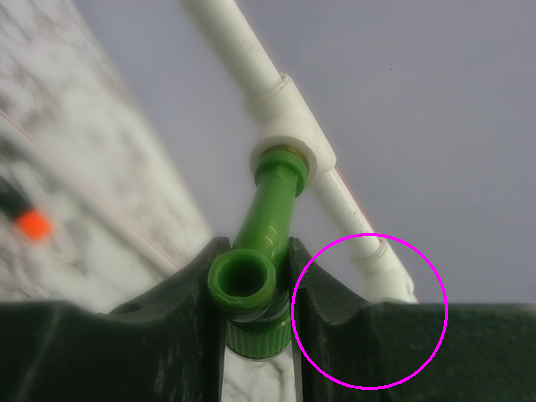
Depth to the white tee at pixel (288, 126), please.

177 mm

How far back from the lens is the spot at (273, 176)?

160 mm

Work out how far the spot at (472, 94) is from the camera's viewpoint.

554 mm

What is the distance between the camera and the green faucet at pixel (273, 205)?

141 mm

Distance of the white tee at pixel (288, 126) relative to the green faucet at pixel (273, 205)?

56 mm

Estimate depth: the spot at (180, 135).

734 mm

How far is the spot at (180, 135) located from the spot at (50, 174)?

322 mm

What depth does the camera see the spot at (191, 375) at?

74 mm

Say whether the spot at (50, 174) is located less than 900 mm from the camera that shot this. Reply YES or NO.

YES

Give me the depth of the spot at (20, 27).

538 mm

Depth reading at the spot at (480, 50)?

532 mm

